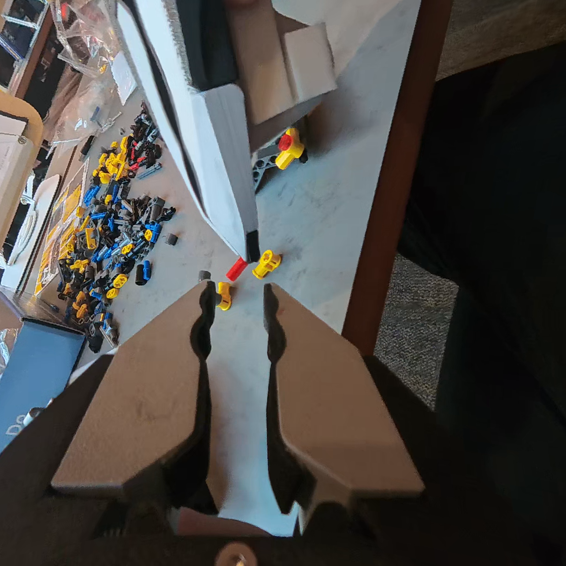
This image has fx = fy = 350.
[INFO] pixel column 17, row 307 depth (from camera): 29.8 centimetres
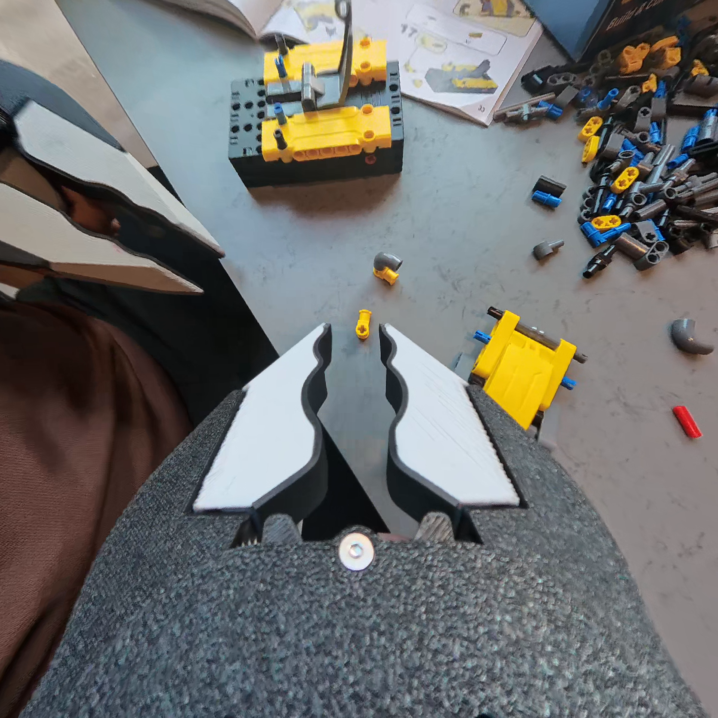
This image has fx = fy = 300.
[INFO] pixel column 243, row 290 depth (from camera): 19.1 centimetres
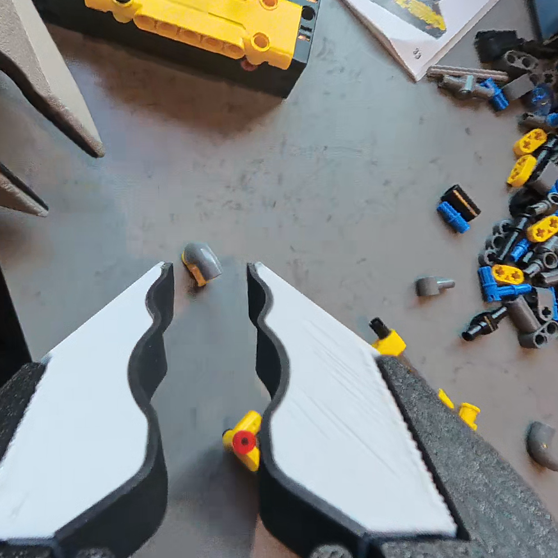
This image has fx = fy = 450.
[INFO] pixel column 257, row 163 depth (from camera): 19.4 centimetres
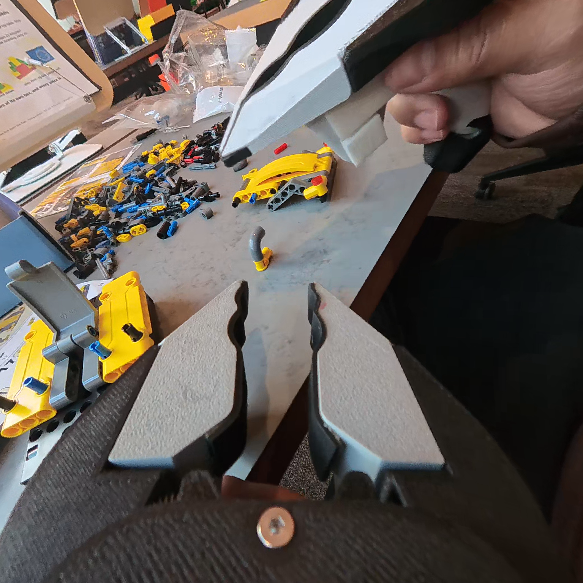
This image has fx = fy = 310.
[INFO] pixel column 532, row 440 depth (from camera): 17.6 centimetres
